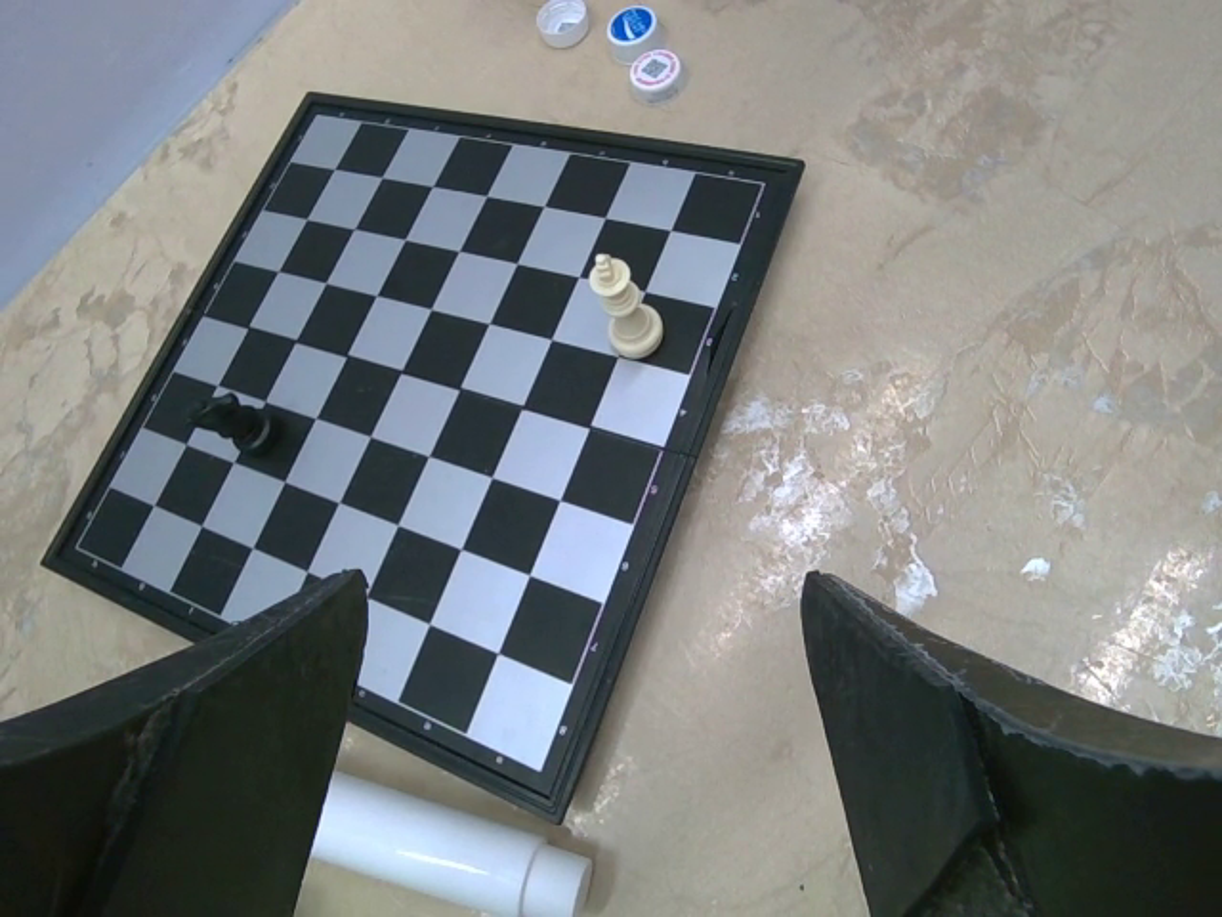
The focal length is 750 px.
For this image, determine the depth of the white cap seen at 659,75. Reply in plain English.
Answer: The range from the camera to the white cap seen at 659,75 is 0.410 m.
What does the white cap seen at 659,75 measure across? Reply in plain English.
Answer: The estimated width of the white cap seen at 659,75 is 0.030 m.
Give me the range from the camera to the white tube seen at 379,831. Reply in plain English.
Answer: The white tube seen at 379,831 has a depth from the camera of 0.293 m.
